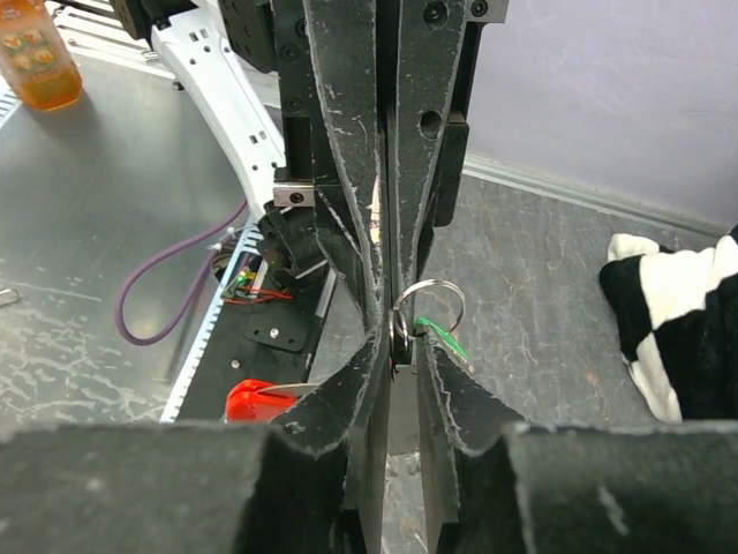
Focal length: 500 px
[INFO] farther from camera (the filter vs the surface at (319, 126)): No filter in view
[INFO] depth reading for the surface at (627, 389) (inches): 23.2
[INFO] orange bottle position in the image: (20, 52)
